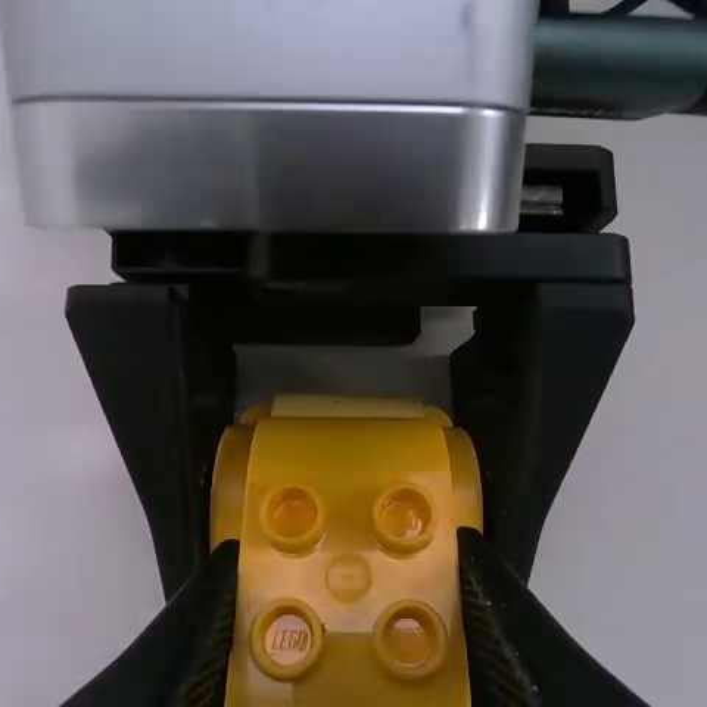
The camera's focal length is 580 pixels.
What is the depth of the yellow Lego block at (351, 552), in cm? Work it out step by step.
Physical size ≈ 3.2 cm
Edges: (240, 552), (455, 552)
Apparent size = 455 − 240 = 215 px
Distance = focal length × physical size / apparent size = 580 × 3.2 / 215 = 8.6 cm
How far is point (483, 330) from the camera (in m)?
0.131
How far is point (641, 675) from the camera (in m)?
0.129
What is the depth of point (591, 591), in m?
0.138
